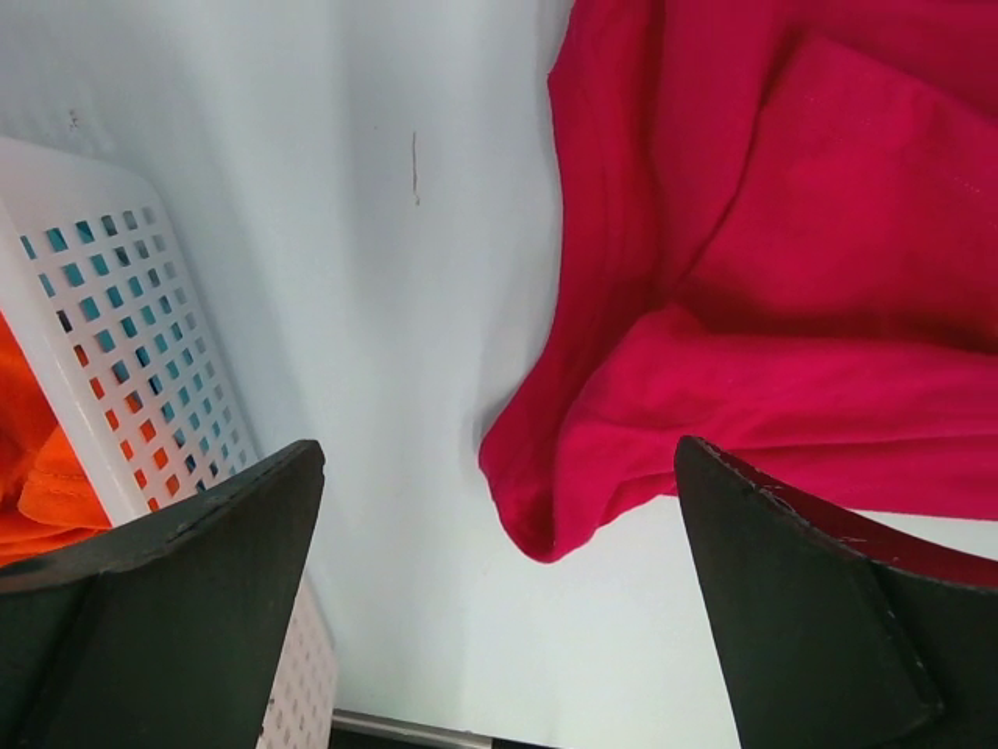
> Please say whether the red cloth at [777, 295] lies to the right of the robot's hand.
Yes
